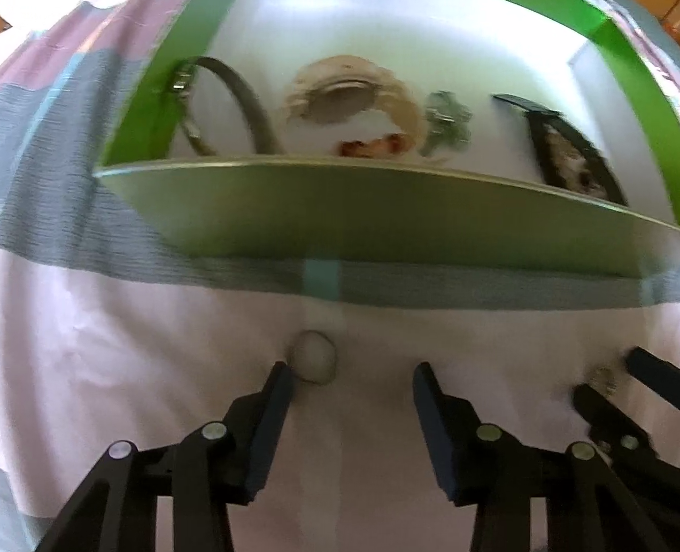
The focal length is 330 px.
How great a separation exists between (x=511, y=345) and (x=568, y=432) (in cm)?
6.2

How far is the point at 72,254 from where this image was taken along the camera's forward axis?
0.13m

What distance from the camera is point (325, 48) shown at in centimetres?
17.3

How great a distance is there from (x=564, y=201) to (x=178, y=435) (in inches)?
6.36

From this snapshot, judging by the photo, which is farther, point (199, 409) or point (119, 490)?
point (199, 409)

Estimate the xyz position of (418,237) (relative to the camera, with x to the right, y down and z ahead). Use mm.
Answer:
(27, -13, 110)

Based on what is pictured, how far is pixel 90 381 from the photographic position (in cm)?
11.4

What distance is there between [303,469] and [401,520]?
50mm

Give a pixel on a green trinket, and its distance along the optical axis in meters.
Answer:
[445,121], 0.149 meters

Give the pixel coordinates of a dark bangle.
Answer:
(244, 100)

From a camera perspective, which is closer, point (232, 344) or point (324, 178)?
point (324, 178)

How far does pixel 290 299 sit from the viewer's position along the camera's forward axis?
0.436ft

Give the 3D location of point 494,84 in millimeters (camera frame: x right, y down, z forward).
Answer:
(103, -132, 179)

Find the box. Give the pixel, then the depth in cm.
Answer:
(379,214), 9.3 cm

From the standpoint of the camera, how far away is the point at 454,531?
0.361 feet

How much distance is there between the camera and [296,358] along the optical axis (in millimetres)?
126

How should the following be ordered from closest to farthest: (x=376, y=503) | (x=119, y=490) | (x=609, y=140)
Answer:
(x=119, y=490) → (x=376, y=503) → (x=609, y=140)

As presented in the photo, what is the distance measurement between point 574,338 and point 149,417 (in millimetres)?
208

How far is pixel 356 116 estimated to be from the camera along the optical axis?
159mm

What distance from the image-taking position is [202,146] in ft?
0.33
